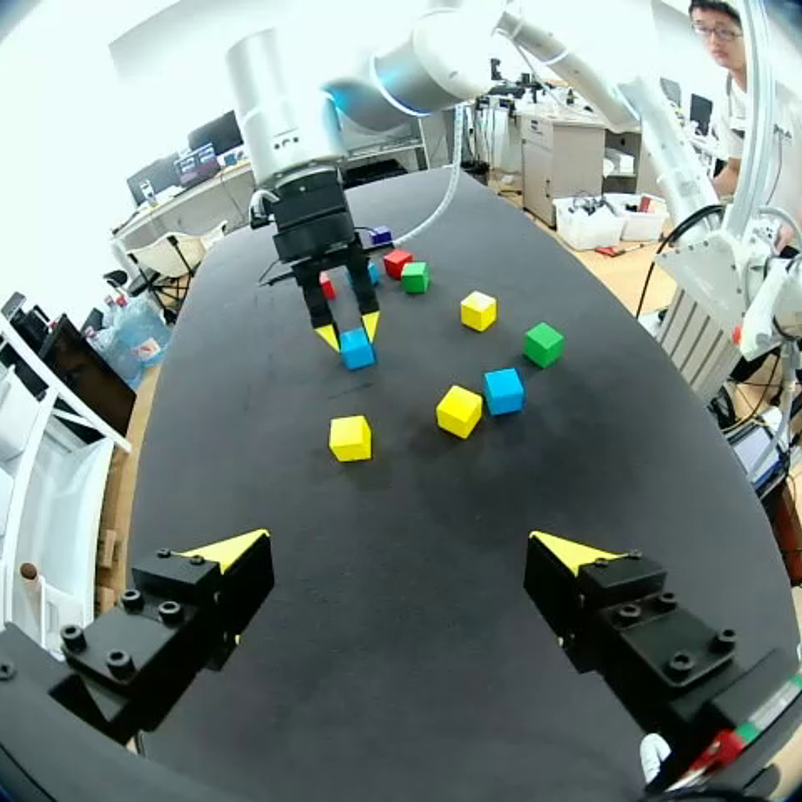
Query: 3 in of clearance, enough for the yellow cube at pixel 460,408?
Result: yes
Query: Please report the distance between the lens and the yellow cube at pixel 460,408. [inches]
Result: ~12.0 in
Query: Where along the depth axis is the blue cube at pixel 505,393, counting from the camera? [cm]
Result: ~30.5 cm
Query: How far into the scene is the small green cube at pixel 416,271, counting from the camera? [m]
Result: ~0.438 m
